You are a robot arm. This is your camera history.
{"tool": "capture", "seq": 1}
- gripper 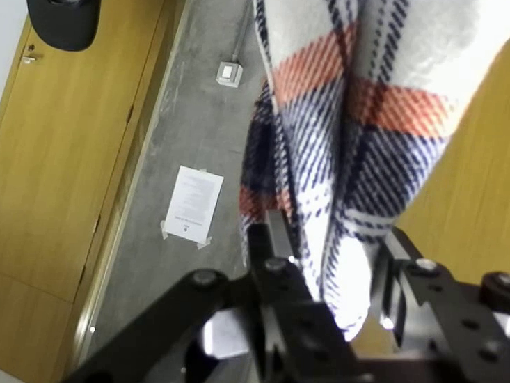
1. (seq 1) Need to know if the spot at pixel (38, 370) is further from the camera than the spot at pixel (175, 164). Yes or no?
Yes
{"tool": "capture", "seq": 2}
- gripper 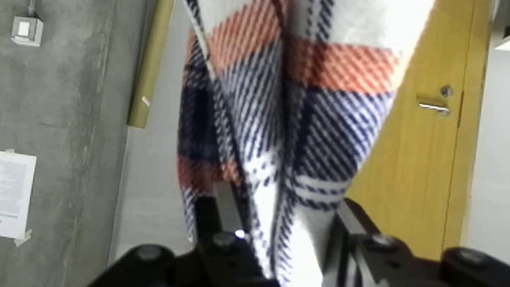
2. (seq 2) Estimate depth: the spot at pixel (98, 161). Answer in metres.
1.81m
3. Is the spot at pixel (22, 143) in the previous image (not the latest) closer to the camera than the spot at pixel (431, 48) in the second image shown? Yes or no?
No
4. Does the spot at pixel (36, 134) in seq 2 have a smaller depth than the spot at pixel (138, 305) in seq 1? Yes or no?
Yes
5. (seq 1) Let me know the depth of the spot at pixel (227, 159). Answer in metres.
2.01m
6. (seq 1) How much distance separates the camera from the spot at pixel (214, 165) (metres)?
2.02m
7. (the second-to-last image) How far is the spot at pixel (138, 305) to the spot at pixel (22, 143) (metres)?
1.48m
